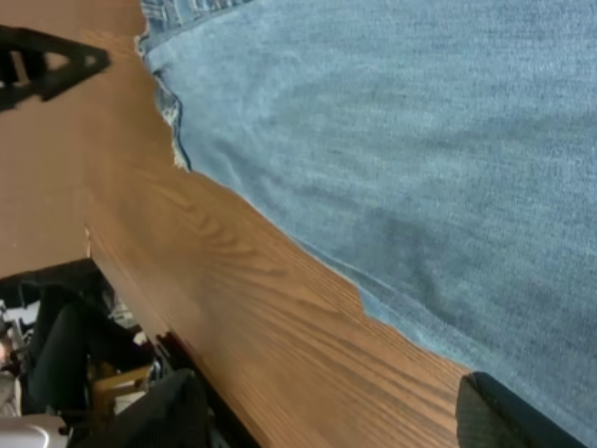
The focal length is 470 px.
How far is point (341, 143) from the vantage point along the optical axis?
0.973 ft

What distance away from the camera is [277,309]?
416mm

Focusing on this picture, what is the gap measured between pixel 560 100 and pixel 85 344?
2.081 meters

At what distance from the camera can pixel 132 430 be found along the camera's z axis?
2.67 inches

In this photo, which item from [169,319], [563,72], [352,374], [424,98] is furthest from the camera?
[169,319]

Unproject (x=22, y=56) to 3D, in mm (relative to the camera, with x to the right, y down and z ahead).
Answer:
(-210, -128, 367)

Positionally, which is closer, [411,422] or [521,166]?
[521,166]

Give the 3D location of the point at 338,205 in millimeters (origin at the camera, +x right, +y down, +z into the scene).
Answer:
(27, -12, 306)

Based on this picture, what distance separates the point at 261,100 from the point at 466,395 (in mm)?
291

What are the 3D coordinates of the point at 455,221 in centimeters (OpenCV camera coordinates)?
(8.3, -0.2, 23.9)

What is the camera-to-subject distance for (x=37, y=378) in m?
1.925

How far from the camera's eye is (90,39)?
0.767m

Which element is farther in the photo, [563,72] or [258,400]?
[258,400]

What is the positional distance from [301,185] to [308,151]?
26mm

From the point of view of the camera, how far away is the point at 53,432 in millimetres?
430

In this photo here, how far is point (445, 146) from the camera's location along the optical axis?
240mm

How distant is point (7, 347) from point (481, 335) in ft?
8.860

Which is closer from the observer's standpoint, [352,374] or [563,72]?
[563,72]

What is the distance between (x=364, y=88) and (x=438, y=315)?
0.457 feet

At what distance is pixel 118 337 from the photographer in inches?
83.28

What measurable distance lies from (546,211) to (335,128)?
14.1cm

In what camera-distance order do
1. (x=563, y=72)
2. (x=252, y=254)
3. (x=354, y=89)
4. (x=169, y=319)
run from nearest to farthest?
(x=563, y=72), (x=354, y=89), (x=252, y=254), (x=169, y=319)

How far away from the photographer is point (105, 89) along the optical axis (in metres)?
0.738
